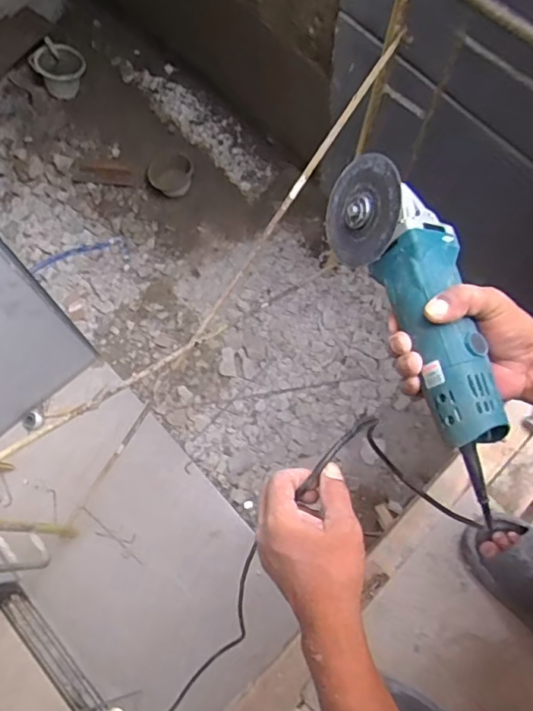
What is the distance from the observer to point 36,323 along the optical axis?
7.207 feet

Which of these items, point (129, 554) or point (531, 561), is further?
point (129, 554)

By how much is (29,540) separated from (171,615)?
857 millimetres

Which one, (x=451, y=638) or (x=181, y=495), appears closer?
(x=451, y=638)

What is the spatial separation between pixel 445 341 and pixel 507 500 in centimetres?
59.1

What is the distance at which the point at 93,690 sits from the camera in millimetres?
2277

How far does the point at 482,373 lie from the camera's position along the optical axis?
45.8cm

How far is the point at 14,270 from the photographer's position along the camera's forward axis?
1.875m

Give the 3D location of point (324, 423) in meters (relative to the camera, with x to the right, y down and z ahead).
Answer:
(0.291, 0.349, 2.759)

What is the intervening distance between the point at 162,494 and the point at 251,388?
69.1 centimetres

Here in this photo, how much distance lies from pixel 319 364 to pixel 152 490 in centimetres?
105.9

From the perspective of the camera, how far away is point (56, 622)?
236.2 cm

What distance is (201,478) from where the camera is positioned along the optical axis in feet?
8.738

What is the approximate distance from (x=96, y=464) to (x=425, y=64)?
7.209 feet

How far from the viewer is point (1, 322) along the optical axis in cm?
205.6

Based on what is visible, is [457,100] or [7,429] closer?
[457,100]

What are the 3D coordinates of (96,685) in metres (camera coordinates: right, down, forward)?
(-0.747, 1.454, 2.285)

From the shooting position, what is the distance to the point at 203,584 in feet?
8.306

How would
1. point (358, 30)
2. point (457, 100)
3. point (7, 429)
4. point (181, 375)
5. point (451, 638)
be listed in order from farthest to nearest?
point (181, 375) > point (7, 429) > point (358, 30) > point (457, 100) > point (451, 638)

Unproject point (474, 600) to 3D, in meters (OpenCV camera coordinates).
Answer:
(0.334, 0.397, 0.868)

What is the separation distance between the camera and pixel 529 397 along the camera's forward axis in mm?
487

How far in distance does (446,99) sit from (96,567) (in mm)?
2368

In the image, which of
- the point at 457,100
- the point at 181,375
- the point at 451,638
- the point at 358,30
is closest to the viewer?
the point at 451,638
